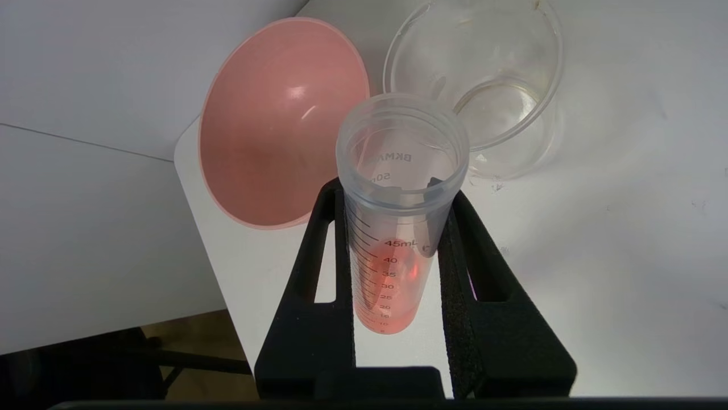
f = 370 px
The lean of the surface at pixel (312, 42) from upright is 20 deg.
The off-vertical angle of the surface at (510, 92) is 90 deg.
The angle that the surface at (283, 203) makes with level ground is 67 deg.
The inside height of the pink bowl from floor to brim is 7 centimetres.
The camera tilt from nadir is 27 deg.
